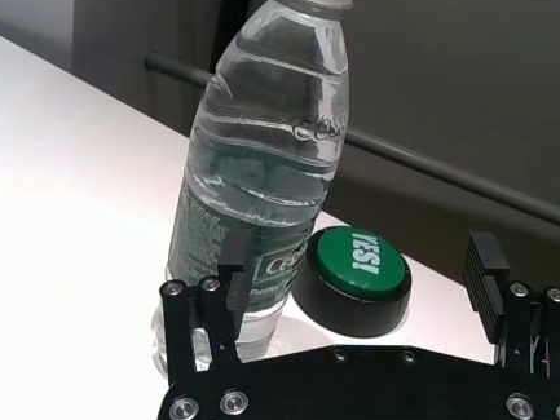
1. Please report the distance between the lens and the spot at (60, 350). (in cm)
28.1
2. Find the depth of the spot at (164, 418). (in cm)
10.4
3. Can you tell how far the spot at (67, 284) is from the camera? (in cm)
31.9
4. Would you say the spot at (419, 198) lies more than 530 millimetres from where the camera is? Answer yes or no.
yes
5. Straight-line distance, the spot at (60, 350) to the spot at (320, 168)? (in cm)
18.2
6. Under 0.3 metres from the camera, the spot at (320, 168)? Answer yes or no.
yes
